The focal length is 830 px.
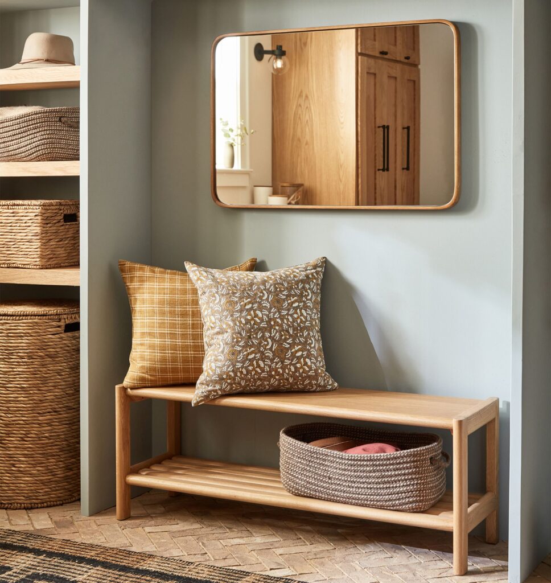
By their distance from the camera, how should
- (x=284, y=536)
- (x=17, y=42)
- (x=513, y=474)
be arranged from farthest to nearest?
1. (x=17, y=42)
2. (x=284, y=536)
3. (x=513, y=474)

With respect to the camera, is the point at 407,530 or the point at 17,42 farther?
the point at 17,42

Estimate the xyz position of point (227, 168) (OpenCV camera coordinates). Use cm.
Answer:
(-21, -53, 357)

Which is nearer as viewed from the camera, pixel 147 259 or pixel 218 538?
pixel 218 538

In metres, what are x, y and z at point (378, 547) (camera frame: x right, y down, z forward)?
(0.39, 0.96, 3.09)

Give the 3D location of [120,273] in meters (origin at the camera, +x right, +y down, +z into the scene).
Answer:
(-0.67, -0.08, 3.55)

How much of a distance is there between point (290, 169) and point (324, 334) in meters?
0.70

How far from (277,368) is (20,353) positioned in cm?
109

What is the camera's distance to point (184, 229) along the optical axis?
3.72 metres

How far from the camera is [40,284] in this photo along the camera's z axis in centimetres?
389

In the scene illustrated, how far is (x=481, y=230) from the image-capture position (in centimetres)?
317

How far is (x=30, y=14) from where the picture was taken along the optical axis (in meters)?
3.92

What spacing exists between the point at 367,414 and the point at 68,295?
175 cm

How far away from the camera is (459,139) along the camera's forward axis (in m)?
3.13

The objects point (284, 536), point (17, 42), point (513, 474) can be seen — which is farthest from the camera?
point (17, 42)

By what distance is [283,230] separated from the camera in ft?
11.6

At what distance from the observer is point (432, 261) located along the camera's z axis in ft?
10.7

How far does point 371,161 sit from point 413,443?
3.67 feet

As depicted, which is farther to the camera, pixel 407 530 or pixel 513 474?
pixel 407 530

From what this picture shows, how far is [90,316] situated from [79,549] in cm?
91

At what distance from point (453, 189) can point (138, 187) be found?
1391mm

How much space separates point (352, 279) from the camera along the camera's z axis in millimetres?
3406

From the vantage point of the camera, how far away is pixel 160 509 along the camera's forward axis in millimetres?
3510
